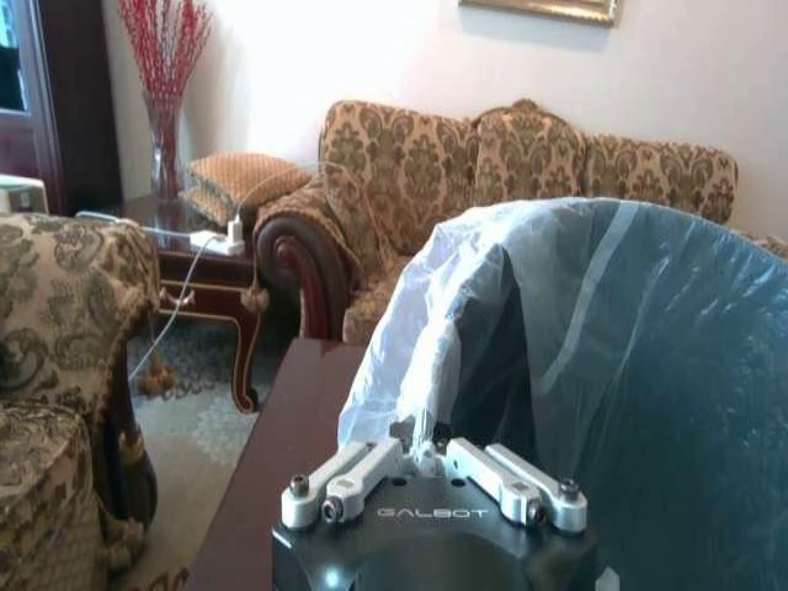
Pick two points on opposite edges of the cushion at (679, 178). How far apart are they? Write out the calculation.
Actual span ≈ 73.4 cm
Edges: (587, 159), (735, 190)
Apparent span = √((735 − 587)² + (190 − 159)²) = 151 px
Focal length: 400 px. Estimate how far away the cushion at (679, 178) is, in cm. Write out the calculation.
Depth = focal length × actual span / apparent span = 400 × 73.4 / 151 = 194.4 cm
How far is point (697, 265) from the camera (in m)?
0.239
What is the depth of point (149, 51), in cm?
189.5
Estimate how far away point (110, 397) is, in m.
0.890
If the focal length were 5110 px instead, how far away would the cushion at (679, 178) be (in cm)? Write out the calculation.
Depth = focal length × actual span / apparent span = 5110 × 73.4 / 151 = 2483.9 cm
